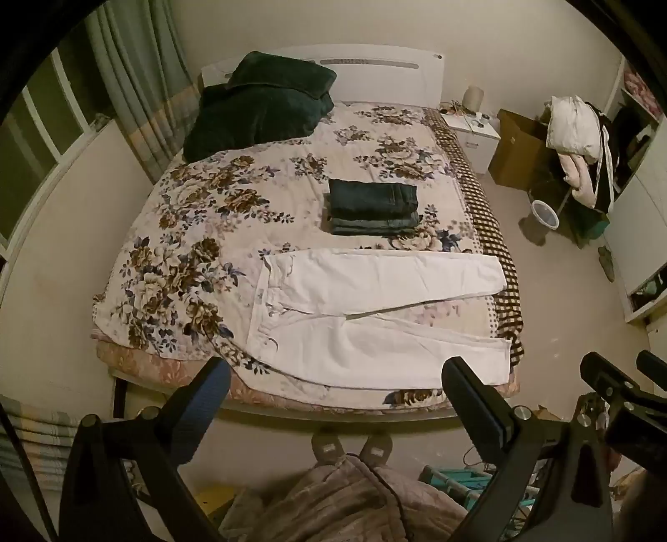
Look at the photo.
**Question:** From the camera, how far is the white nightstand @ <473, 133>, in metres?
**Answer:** Approx. 1.420 metres

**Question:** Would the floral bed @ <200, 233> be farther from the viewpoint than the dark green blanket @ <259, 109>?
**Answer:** No

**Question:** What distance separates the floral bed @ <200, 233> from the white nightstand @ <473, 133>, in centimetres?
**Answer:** Approx. 186.7 centimetres

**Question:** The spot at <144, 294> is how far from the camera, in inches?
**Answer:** Approx. 32.2 inches

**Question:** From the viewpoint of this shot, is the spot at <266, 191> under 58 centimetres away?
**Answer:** No

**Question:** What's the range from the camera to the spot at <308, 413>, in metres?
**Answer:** Approx. 0.693 metres

